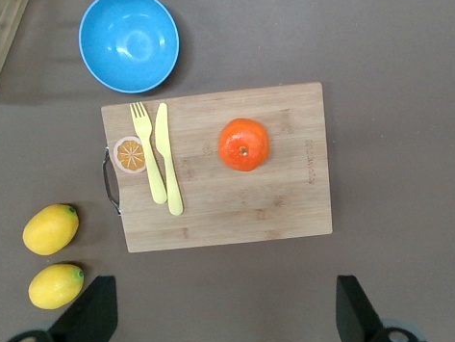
the orange at (x=244, y=139) forward offset from fingertips along the approach axis (inches): 13.5
the wooden cutting board at (x=279, y=200) distance along gripper axis (inches): 16.0
required lateral move for the wooden cutting board at (x=279, y=200): right
tool-frame up/down offset to the orange at (x=244, y=139) (inches; use signs: + is up): 1.5
